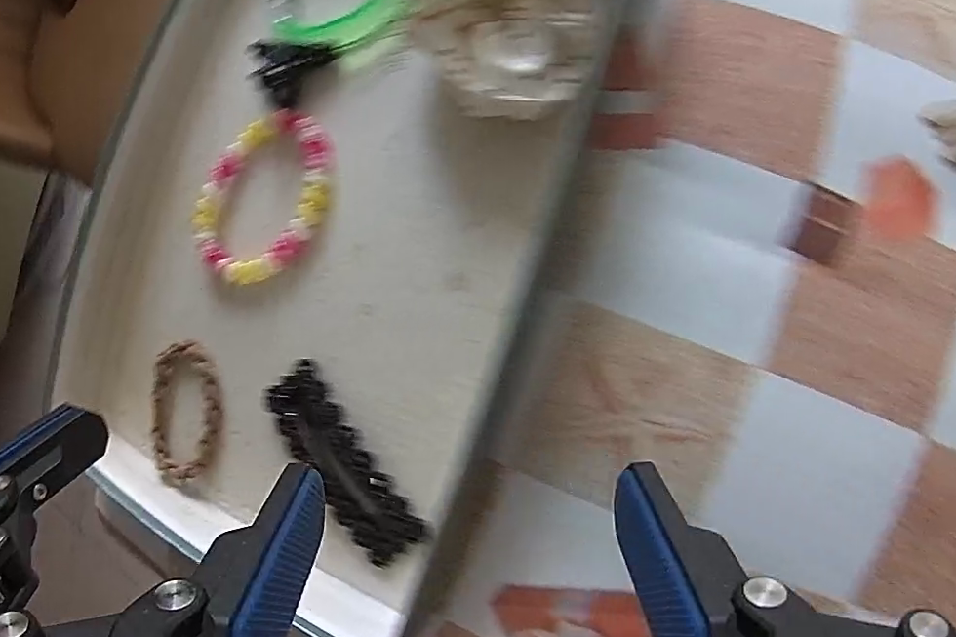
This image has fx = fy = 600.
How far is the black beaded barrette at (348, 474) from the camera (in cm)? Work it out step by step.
Physical span: about 7.9 cm
Edge pixels: (282, 377), (402, 552)
Apparent span = sqrt((402 - 282)^2 + (552 - 377)^2) = 212 px
Depth = focal length * physical span / apparent span = 600 * 7.9 / 212 = 22.4 cm
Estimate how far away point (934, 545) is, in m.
0.15
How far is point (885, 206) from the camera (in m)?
0.16
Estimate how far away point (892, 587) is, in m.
0.15
